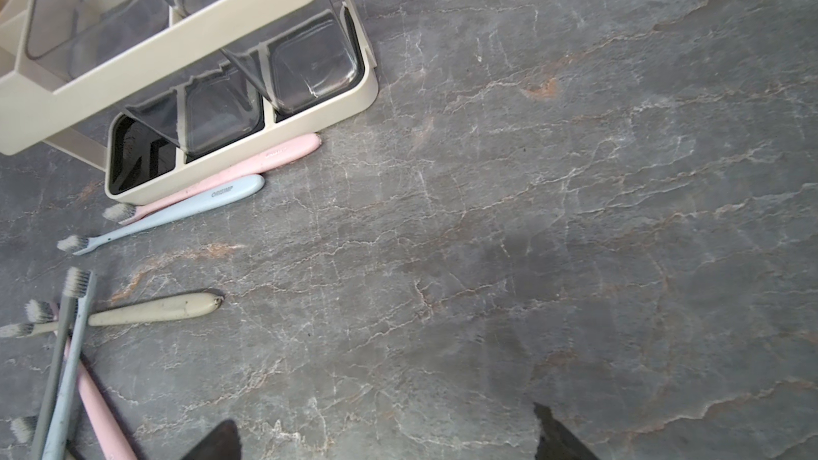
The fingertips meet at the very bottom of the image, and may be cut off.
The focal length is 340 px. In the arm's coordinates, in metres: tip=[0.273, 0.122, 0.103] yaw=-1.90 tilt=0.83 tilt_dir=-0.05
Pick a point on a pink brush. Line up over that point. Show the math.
Pink brush: pixel (290, 151)
Going straight down, the gripper lands at: (438, 409)
Error right in the image ~ -0.098 m
Error up in the image ~ 0.157 m
Image right, in the arm's axes = (cos(yaw), sin(yaw)) = (cos(-1.90), sin(-1.90)) = (-0.323, -0.946)
Image up, in the arm's axes = (-sin(yaw), cos(yaw)) = (0.946, -0.323)
Move = error right * image right + error up * image up = -0.098 * (-0.323, -0.946) + 0.157 * (0.946, -0.323) = (0.180, 0.042) m
Target = tip + move = (0.273, 0.122) + (0.180, 0.042) = (0.453, 0.164) m
Distance to move = sqrt(0.180**2 + 0.042**2) = 0.185 m
Lined up before moving (within 0.02 m)? 0.185 >= 0.02, so no
